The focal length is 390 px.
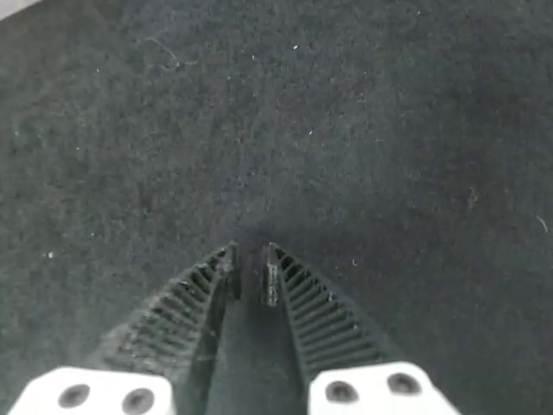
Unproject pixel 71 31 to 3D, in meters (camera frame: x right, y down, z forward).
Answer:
(-0.082, -0.069, 0.152)

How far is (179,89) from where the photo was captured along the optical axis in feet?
0.522

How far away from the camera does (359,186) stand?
158 mm

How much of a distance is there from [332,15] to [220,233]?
0.103m

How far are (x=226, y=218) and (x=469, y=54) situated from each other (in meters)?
0.125

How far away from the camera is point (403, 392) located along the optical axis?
0.263 feet

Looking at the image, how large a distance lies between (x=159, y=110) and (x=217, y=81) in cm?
2.6

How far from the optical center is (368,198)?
0.514 ft

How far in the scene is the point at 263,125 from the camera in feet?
0.530

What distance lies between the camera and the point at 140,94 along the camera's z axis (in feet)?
0.516

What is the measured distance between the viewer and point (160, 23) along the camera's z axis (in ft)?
0.517

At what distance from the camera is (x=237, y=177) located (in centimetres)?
15.7

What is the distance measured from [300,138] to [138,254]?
7.8cm

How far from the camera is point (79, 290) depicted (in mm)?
144

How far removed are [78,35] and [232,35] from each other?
0.060 metres

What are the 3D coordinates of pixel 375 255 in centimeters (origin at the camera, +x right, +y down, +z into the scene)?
(3.5, 1.8, 14.8)

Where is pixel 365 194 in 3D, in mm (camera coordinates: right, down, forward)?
(33, -5, 157)

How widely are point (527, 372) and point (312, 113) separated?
5.17 inches
